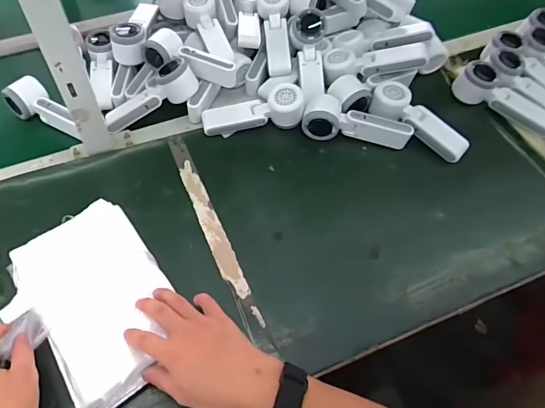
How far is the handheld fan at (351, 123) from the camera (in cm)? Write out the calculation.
Endpoints: (303, 110), (403, 147)
Physical size ≈ 17.4 cm
Size in the image = √((403 − 303)² + (147 − 110)²) = 107 px
Focal length ≈ 410 px
Distance from the camera = focal length × physical size ÷ size in the image = 410 × 17.4 ÷ 107 = 66.7 cm
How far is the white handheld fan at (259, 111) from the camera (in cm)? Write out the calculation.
Endpoints: (202, 118), (304, 103)
Physical size ≈ 16.9 cm
Size in the image = √((304 − 202)² + (118 − 103)²) = 103 px
Distance from the camera = focal length × physical size ÷ size in the image = 410 × 16.9 ÷ 103 = 67.3 cm
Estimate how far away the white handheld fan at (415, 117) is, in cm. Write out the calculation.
Endpoints: (373, 90), (467, 149)
Physical size ≈ 18.0 cm
Size in the image = √((467 − 373)² + (149 − 90)²) = 111 px
Distance from the camera = focal length × physical size ÷ size in the image = 410 × 18.0 ÷ 111 = 66.5 cm
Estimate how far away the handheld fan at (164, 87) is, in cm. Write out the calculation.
Endpoints: (105, 120), (196, 77)
Physical size ≈ 16.5 cm
Size in the image = √((196 − 105)² + (120 − 77)²) = 101 px
Distance from the camera = focal length × physical size ÷ size in the image = 410 × 16.5 ÷ 101 = 67.0 cm
